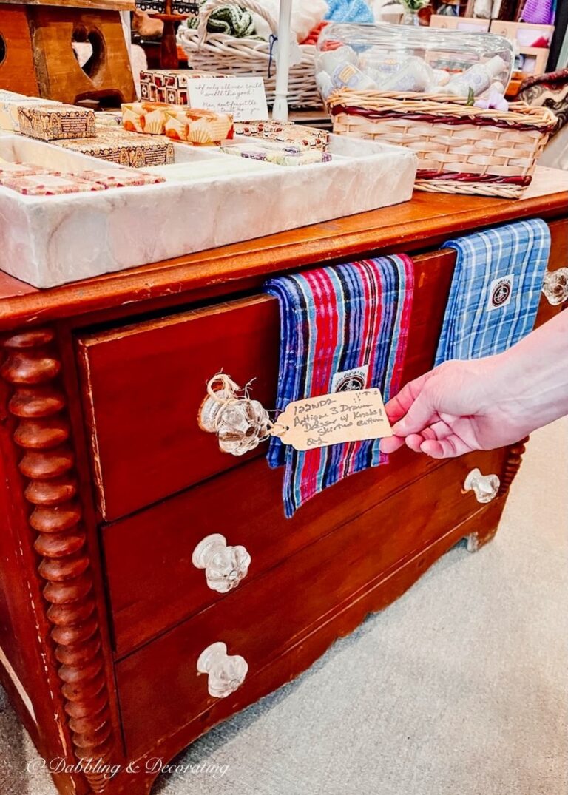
Prompt: Check which of the blue plaid towel located at (494, 290) and the kraft paper tag located at (333, 419) is farther from the camera.
Response: blue plaid towel

Prompt: What's the distance from my viewpoint to the wicker basket located at (450, 138), in inches?
Response: 43.8

Prompt: What's the depth of the spot at (160, 386) in this frame, in inches?
Response: 33.2

Prompt: What's the camera's distance to the spot at (122, 351), in inches?
Response: 31.6

Prompt: What's the distance between the kraft paper tag located at (333, 419) and the wicker basket located at (450, 138), in inches?
Response: 16.2

